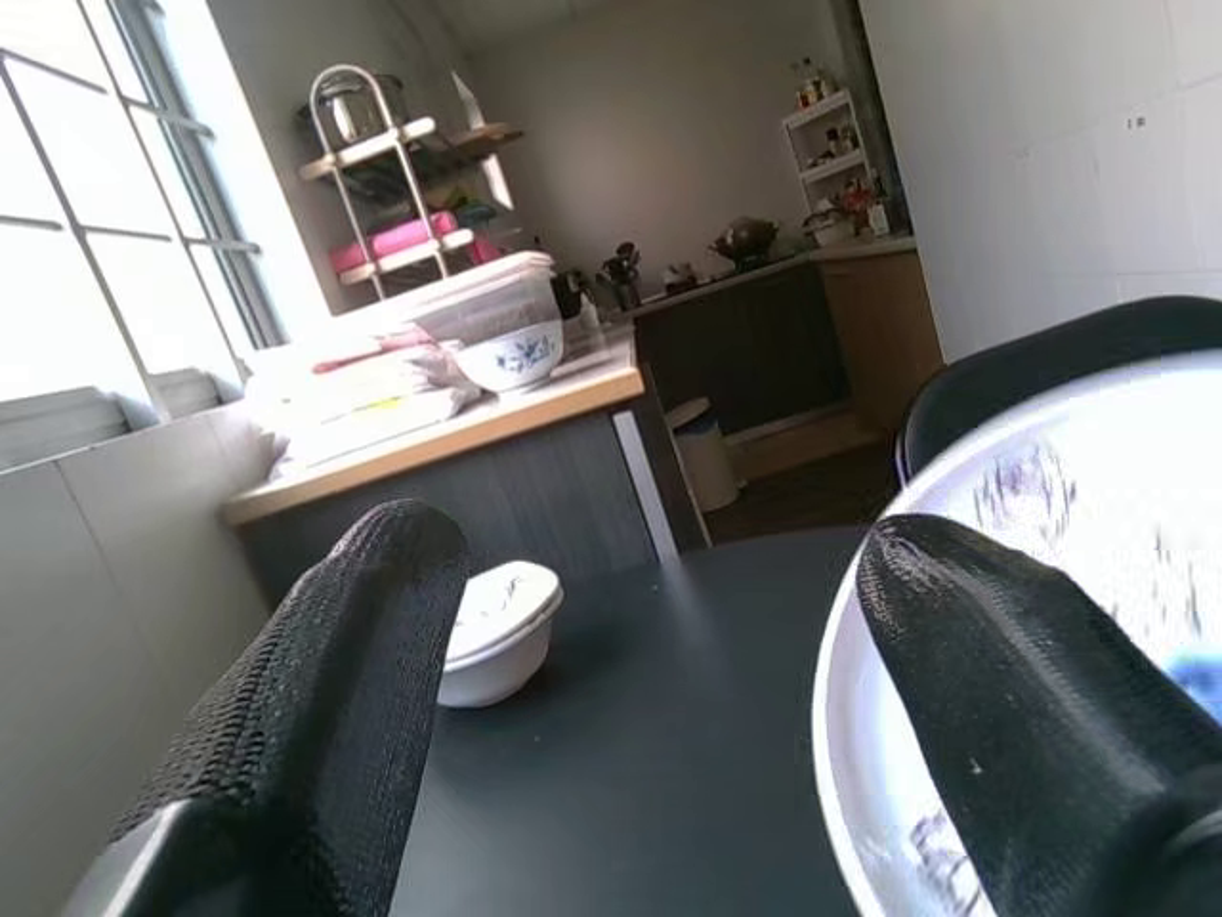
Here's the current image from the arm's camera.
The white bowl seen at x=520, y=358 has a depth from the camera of 79.3 centimetres.
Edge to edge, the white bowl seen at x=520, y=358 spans 5.5 centimetres.
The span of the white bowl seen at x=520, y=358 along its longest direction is 10.5 centimetres.
